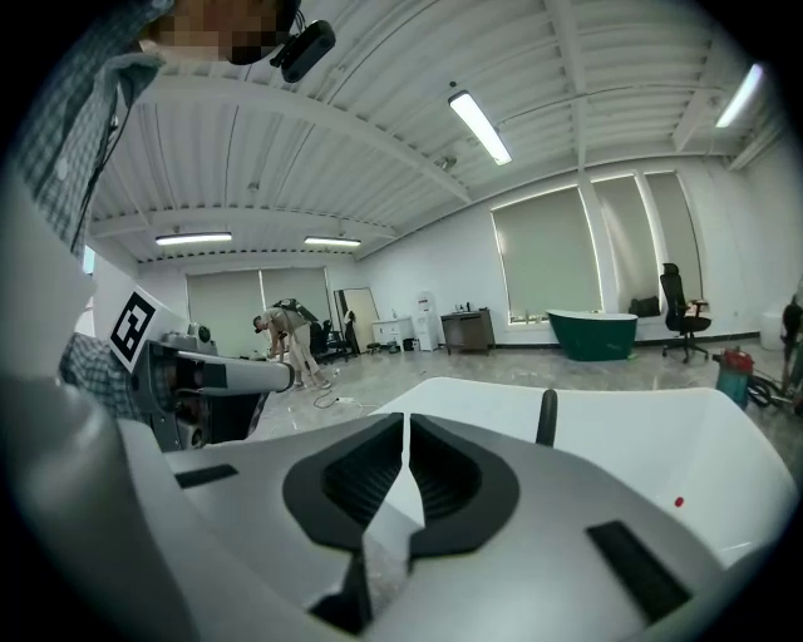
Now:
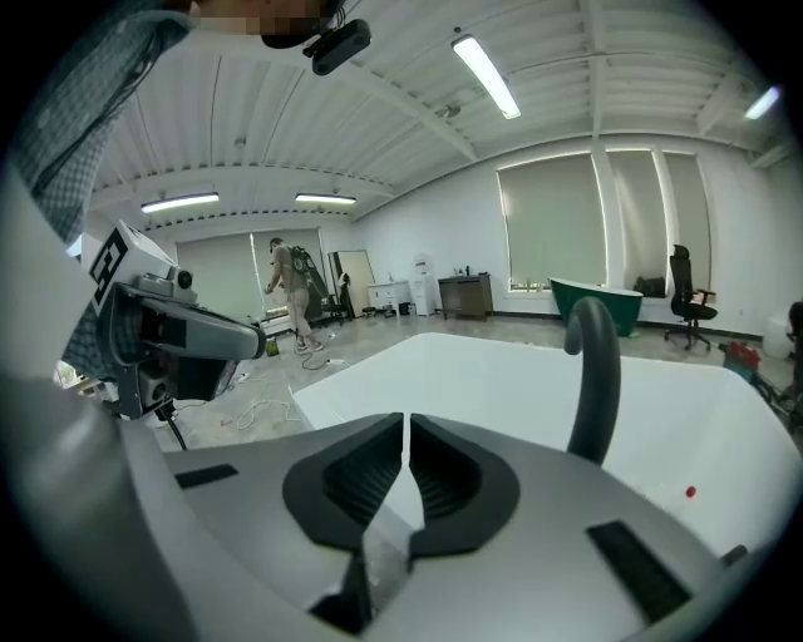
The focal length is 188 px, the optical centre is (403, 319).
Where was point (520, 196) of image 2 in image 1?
[514, 233]
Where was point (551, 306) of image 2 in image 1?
[550, 336]
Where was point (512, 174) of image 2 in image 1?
[505, 214]
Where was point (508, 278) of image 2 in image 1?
[508, 312]
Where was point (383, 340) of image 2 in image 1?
[389, 377]
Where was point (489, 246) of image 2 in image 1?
[488, 282]
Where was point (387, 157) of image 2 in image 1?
[389, 203]
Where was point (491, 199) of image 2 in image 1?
[487, 238]
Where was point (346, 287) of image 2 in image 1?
[352, 324]
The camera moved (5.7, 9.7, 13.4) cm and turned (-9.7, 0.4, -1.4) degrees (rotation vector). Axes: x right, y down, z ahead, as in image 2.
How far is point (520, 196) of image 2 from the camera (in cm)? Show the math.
Same point in image 1: (514, 233)
Lens distortion: too large to triangulate
Depth by eye ≈ 263.7 cm
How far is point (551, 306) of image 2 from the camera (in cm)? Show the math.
Same point in image 1: (550, 336)
Lens distortion: too large to triangulate
Depth by eye ≈ 270.1 cm
